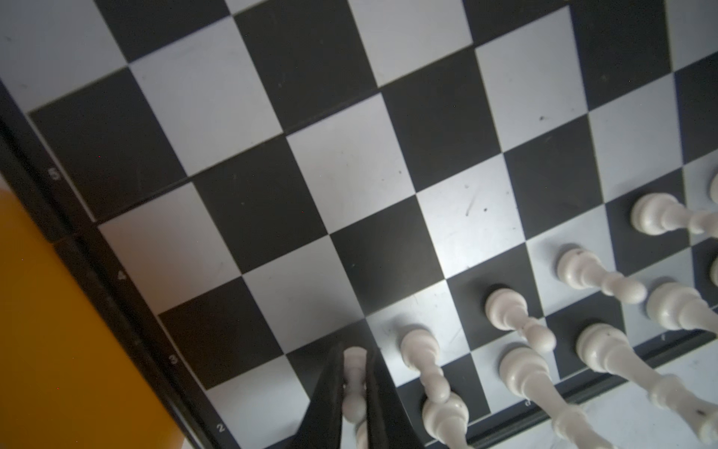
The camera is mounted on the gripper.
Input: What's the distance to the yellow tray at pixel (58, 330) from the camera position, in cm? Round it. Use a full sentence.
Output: The camera is separated from the yellow tray at pixel (58, 330) by 8 centimeters.
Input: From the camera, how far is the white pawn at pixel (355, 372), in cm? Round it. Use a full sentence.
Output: Relative to the camera, the white pawn at pixel (355, 372) sits at a depth of 9 centimeters.
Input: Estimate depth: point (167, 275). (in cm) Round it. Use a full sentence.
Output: Point (167, 275) has a depth from the camera of 9 centimeters.
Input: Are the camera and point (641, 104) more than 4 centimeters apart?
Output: Yes
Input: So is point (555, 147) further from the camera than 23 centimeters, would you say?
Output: No
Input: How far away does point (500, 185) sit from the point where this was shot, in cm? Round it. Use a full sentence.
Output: The distance from the camera to point (500, 185) comes out to 10 centimeters.
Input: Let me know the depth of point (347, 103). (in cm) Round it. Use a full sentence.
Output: From the look of it, point (347, 103) is 9 centimeters from the camera.
